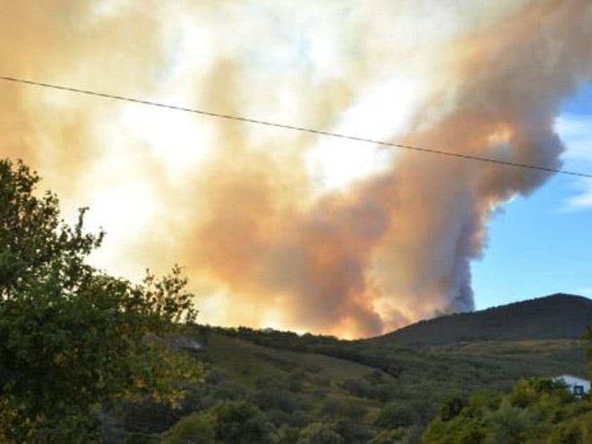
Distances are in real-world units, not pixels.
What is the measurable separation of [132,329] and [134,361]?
2.28 meters

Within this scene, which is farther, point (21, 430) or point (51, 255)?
point (51, 255)

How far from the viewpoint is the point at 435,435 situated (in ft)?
197

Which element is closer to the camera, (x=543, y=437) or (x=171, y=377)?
(x=171, y=377)

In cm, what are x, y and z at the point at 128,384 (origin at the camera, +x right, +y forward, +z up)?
(-524, 2216, -511)

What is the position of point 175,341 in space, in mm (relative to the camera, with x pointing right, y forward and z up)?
(-4545, 26515, -4514)

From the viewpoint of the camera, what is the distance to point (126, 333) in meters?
23.6

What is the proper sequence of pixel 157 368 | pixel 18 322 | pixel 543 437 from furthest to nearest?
pixel 543 437, pixel 157 368, pixel 18 322

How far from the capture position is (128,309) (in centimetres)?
2442

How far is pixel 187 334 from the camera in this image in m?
26.9

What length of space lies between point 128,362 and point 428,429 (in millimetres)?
49755

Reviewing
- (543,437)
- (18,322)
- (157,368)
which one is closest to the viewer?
(18,322)

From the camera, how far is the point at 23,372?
66.6 ft

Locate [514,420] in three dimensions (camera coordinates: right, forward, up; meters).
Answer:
(15.08, 46.79, -13.69)

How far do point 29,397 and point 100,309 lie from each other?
307cm

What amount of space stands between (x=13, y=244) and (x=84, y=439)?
6.88 m

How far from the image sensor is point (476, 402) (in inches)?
2478

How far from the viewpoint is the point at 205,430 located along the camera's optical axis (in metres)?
80.1

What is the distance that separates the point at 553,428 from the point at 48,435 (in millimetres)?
31913

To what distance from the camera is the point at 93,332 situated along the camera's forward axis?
65.0 feet

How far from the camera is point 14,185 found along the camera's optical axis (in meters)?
24.6

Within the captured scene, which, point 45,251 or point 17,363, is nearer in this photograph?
point 17,363

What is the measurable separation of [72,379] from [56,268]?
385 cm
